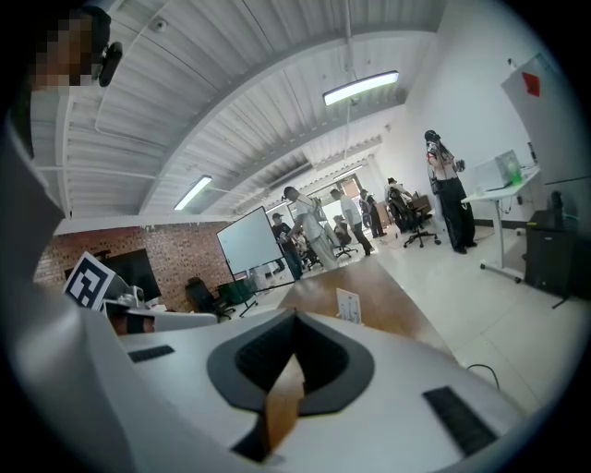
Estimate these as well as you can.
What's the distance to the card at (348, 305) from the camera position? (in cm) 33.3 cm.
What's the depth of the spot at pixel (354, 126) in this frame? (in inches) 109.8 in.
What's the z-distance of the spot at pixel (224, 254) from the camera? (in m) 2.681 m.
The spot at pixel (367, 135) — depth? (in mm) 3384 mm.
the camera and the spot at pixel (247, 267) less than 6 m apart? Yes.
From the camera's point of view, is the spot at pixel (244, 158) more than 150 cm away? Yes.
